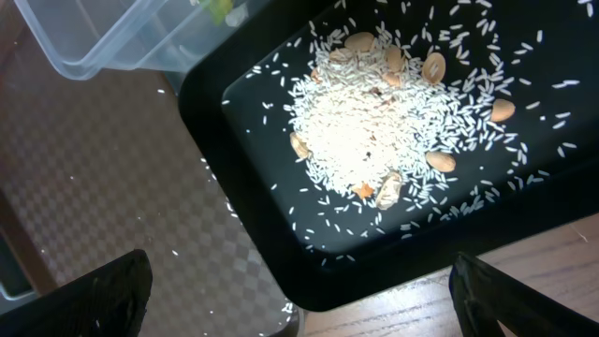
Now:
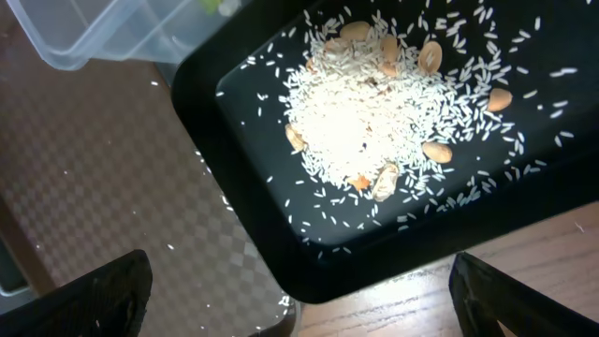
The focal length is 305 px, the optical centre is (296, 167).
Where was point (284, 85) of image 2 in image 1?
[290, 94]
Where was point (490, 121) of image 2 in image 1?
[493, 131]
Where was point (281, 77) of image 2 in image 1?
[286, 86]
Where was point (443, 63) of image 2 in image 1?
[446, 74]
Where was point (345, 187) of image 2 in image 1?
[349, 195]
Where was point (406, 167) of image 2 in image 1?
[410, 175]
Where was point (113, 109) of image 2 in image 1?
[120, 116]
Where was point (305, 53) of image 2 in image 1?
[310, 63]
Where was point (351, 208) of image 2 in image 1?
[355, 216]
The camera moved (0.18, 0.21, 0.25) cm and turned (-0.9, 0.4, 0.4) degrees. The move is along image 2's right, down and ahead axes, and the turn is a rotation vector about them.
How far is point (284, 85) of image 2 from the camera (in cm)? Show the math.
Match in image 1: (290, 94)
Lens distortion: small
With the camera's turn undone = (290, 94) rotated by (0.9, -0.4, -0.4) degrees = (287, 89)
Shift in y = 89 − 85 = 4 px, too small to triangulate
Estimated depth ≈ 22.1 cm
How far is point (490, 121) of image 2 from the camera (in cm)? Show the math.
Match in image 1: (493, 131)
Lens distortion: small
With the camera's turn undone = (493, 131) rotated by (0.9, -0.4, -0.4) degrees = (490, 125)
Shift in y = 125 − 121 = 4 px, too small to triangulate
Estimated depth ≈ 18.1 cm
